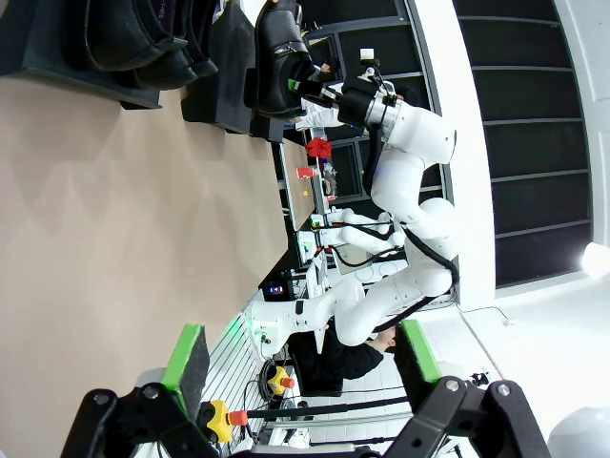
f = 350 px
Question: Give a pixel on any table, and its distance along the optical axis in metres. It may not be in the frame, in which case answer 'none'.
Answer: (115, 239), 0.36 metres

